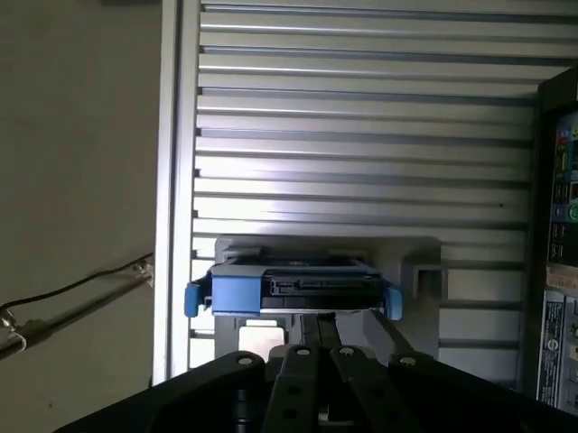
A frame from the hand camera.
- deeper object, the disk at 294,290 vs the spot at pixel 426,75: The spot at pixel 426,75.
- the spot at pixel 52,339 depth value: 119.3 centimeters.
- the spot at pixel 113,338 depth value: 119.4 centimeters.
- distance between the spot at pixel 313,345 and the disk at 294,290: 8.0 centimeters.
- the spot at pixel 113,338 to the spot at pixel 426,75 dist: 124.0 centimeters.
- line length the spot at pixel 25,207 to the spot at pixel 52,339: 45.3 centimeters.
